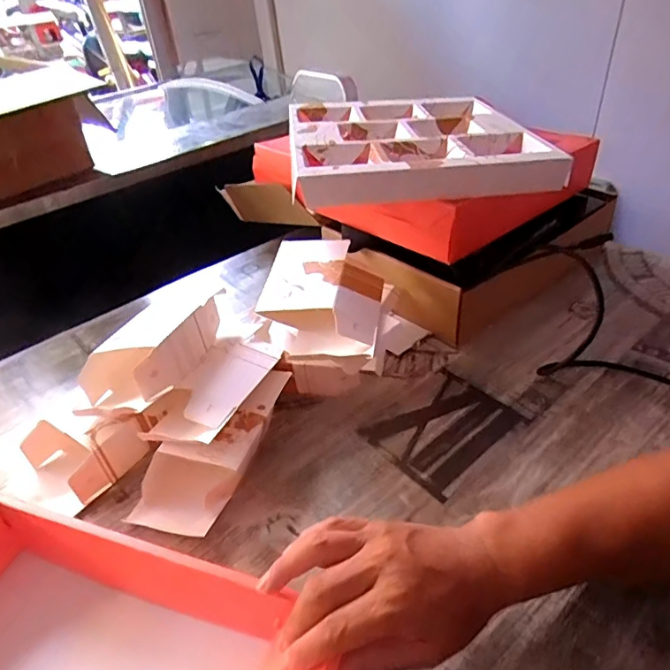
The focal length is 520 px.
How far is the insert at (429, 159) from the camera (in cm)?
69.0
